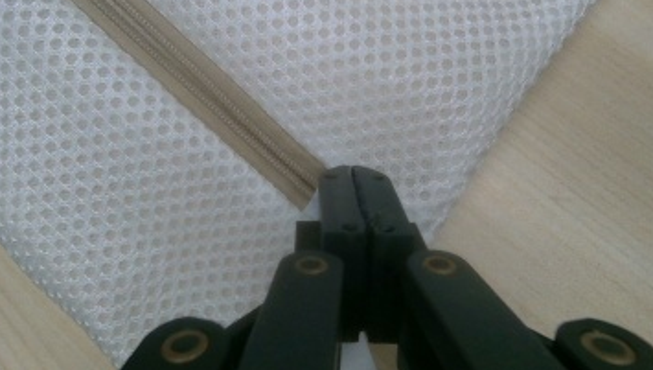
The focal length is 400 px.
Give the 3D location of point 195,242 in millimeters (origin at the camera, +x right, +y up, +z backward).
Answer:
(-32, -14, -96)

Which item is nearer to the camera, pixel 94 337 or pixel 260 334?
pixel 260 334

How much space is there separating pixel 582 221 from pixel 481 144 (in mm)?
34

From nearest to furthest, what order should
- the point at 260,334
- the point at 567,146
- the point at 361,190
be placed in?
the point at 260,334 < the point at 361,190 < the point at 567,146

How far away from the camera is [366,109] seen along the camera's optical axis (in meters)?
0.108

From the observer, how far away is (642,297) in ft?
0.358

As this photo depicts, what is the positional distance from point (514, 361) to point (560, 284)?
7.4 centimetres

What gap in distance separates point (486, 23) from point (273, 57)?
0.215 ft

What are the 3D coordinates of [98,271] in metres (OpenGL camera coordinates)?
(-0.066, -0.025, -0.113)

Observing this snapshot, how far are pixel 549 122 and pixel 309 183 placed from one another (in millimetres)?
73

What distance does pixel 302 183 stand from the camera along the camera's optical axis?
0.327ft

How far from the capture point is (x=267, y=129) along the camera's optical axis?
12.2 centimetres

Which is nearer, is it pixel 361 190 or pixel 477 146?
pixel 361 190

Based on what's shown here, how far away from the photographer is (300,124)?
0.398ft

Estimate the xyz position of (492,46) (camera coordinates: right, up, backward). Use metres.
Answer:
(0.049, 0.041, -0.120)

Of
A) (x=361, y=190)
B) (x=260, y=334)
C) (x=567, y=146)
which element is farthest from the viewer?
(x=567, y=146)

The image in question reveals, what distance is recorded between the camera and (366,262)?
0.248 ft

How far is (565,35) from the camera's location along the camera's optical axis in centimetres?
12.0

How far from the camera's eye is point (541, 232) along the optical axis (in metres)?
0.113

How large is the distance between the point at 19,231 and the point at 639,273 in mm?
176

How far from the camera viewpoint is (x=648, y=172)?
0.371 ft

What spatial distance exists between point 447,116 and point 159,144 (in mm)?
81

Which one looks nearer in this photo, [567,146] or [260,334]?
[260,334]
